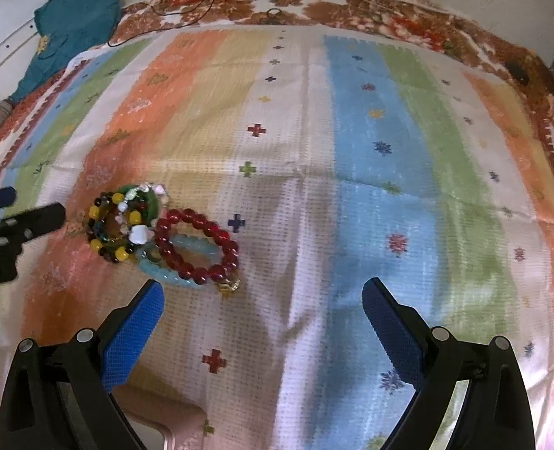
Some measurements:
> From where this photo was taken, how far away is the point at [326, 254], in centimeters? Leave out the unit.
19.8
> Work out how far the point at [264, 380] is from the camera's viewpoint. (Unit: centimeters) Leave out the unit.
15.4
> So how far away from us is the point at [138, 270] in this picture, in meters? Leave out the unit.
0.196
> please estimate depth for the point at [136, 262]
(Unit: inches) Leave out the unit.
7.8
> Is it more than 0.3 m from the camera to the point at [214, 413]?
no
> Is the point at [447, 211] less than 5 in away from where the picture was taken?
no
